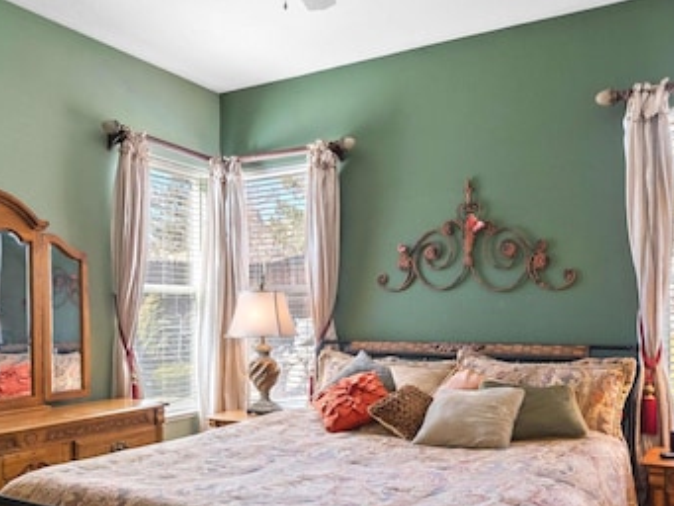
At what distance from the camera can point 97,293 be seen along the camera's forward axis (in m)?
4.08

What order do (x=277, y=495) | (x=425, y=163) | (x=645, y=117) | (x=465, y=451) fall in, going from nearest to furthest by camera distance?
1. (x=277, y=495)
2. (x=465, y=451)
3. (x=645, y=117)
4. (x=425, y=163)

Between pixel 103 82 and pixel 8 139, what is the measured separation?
0.81 meters

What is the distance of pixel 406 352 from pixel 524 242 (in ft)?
3.18

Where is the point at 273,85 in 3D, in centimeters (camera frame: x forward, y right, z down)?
(502, -47, -121)

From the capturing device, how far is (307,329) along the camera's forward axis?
15.6 ft

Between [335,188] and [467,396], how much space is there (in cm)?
194

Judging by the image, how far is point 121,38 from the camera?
421 centimetres

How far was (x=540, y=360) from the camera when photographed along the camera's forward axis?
3740 millimetres

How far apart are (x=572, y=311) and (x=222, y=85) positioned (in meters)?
2.99

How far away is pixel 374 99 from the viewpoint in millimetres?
4575

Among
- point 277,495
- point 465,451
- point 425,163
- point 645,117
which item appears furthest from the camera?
point 425,163

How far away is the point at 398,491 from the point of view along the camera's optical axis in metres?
2.13

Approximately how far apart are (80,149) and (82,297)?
35.2 inches

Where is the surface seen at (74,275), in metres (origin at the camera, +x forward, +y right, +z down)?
(3.90, -1.55, 0.14)

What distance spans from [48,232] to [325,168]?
5.87 ft

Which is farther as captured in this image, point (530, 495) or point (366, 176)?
point (366, 176)

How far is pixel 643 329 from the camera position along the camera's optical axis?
347 cm

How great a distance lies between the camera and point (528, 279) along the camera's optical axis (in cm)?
393

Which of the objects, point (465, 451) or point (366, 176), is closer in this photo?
point (465, 451)

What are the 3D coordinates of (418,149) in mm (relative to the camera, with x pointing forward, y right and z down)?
(4372, 513, -651)

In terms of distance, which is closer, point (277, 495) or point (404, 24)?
point (277, 495)

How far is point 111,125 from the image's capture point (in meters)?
4.16
